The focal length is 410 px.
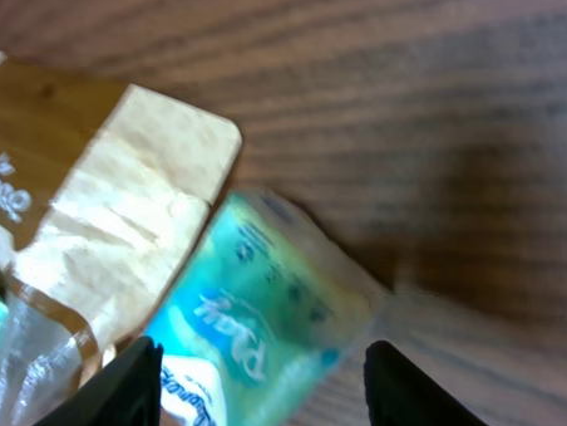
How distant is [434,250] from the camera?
115 mm

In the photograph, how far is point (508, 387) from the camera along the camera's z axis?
0.11 meters

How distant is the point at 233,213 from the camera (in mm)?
111

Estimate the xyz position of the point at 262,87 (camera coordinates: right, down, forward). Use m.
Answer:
(-0.007, -0.041, 0.132)

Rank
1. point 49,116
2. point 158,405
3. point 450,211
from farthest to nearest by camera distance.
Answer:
1. point 49,116
2. point 450,211
3. point 158,405

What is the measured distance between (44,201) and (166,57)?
66 millimetres

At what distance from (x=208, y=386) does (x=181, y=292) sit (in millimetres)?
28

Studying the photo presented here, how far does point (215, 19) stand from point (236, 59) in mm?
17

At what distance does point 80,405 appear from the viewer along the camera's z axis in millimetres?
63

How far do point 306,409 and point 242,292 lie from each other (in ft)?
0.19

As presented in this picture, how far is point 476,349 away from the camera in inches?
4.43

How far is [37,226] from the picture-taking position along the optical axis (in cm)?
12.4

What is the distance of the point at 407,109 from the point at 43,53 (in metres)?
0.16

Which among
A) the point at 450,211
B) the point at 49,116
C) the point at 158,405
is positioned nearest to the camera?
the point at 158,405

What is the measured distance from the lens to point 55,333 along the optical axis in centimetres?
13.1

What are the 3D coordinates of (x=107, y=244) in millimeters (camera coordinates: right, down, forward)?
(-56, 10, 127)

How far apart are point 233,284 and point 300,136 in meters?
0.05

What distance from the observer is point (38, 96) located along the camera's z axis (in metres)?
0.15

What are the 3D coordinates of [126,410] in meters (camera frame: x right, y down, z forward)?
(-0.027, 0.034, 0.069)

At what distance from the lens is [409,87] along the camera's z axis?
11.3cm

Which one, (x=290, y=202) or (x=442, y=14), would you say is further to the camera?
(x=290, y=202)

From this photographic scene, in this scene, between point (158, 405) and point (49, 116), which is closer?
point (158, 405)

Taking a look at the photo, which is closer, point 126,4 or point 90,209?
point 90,209
